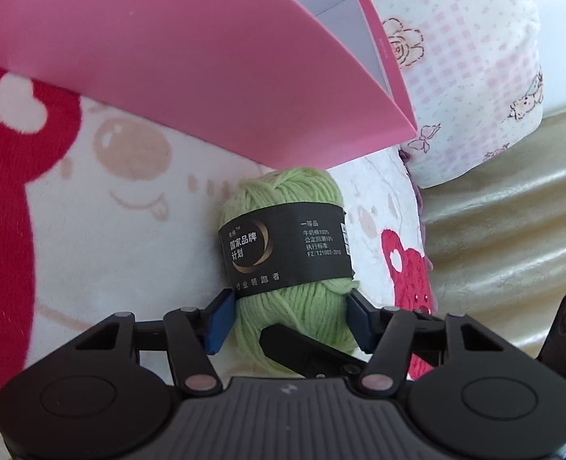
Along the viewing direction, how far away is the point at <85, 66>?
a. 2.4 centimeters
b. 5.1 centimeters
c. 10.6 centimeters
c.
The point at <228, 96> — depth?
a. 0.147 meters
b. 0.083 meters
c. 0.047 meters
a.
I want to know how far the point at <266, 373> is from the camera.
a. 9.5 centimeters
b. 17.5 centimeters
b.
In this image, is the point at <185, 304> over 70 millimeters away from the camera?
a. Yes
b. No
a.
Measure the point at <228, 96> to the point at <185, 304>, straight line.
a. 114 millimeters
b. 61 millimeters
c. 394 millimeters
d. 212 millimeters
a.
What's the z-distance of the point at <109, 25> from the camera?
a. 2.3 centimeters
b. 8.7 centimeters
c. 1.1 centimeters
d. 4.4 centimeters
b.
